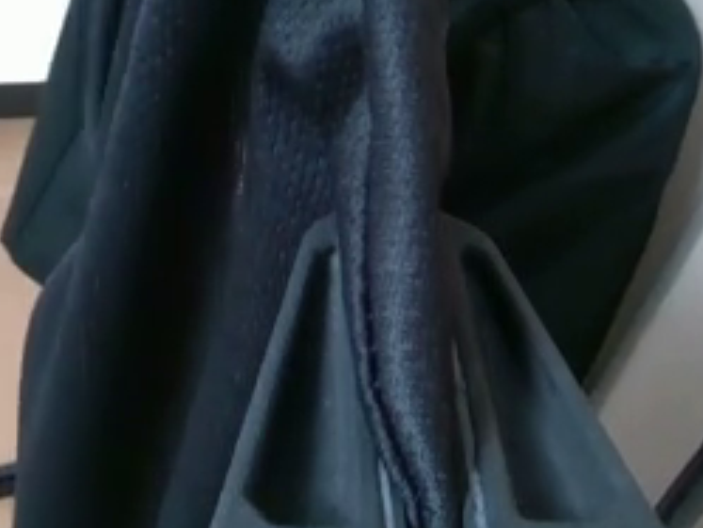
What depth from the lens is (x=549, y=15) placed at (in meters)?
0.572

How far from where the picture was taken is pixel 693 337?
0.671 m

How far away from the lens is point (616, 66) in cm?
57.7

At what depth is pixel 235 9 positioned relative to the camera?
0.436 feet

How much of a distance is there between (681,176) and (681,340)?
0.121 meters

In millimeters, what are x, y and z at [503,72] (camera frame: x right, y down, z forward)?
(99, -126, 600)

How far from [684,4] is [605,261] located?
0.188 metres

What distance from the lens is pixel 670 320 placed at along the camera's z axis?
0.687 metres

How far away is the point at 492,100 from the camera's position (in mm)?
612

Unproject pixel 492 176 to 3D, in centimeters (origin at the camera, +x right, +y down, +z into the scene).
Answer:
(9.9, -6.3, 64.7)

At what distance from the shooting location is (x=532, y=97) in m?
0.604

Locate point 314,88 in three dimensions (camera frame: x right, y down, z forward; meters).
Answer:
(-0.005, -0.025, 0.131)

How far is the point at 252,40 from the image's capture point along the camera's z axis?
136 mm

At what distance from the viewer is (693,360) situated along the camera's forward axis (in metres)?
0.677
